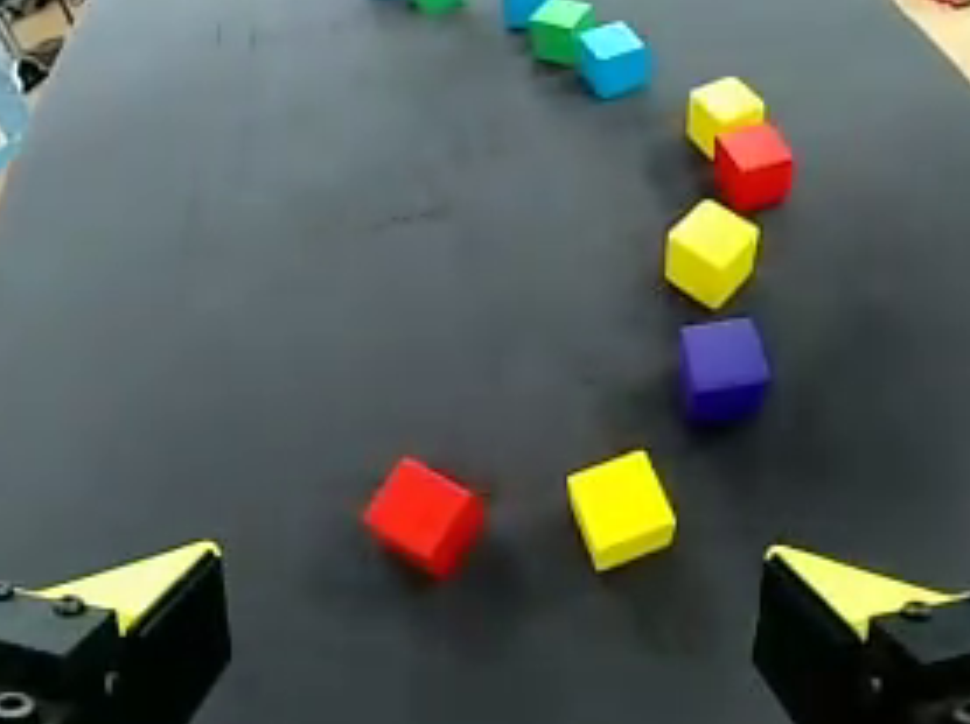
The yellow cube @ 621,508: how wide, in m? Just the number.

0.032

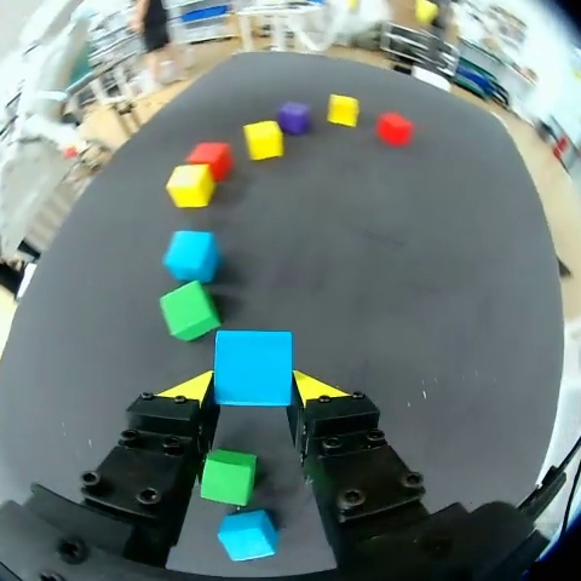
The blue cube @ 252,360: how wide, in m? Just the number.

0.029

